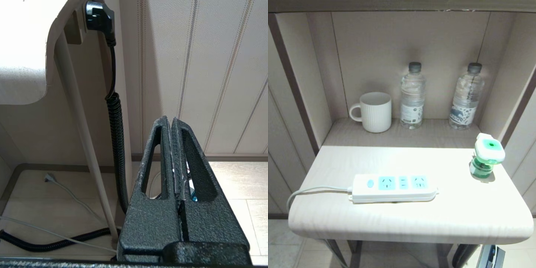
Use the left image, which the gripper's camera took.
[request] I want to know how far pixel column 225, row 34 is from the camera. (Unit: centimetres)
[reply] approximately 65.9 cm
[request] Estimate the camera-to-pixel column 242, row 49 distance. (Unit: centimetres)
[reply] approximately 69.1 cm
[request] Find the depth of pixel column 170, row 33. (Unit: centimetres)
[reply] approximately 66.8 cm
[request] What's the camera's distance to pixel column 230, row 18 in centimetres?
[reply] approximately 62.5 cm
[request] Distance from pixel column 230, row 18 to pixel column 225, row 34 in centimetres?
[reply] approximately 4.5 cm
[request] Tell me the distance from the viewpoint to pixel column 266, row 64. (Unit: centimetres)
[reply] approximately 72.8 cm
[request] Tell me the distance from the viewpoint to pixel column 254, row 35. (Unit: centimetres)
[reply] approximately 65.5 cm
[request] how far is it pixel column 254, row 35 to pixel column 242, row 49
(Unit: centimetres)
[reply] approximately 4.9 cm
